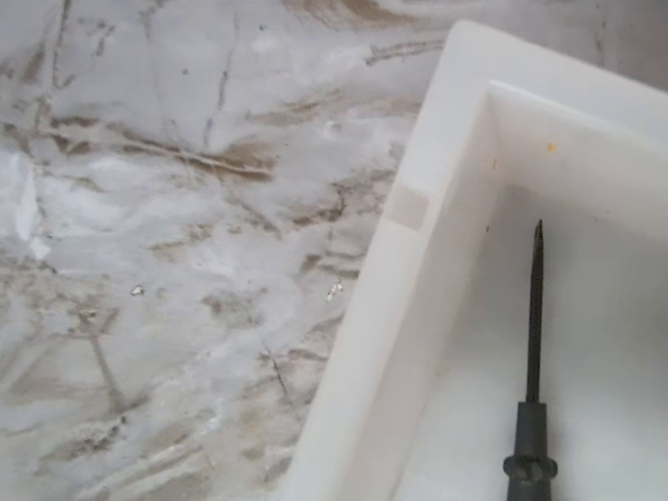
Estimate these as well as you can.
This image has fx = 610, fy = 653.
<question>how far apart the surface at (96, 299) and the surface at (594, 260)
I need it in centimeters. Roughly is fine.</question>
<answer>16 centimeters</answer>
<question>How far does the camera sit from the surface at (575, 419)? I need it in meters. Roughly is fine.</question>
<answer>0.17 meters</answer>
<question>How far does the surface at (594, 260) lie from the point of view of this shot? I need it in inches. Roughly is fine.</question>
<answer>7 inches</answer>
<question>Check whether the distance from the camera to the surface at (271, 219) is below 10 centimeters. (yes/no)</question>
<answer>no</answer>
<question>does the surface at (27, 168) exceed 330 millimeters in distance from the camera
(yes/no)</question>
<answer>no</answer>
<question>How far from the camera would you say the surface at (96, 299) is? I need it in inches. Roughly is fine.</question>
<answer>9 inches</answer>
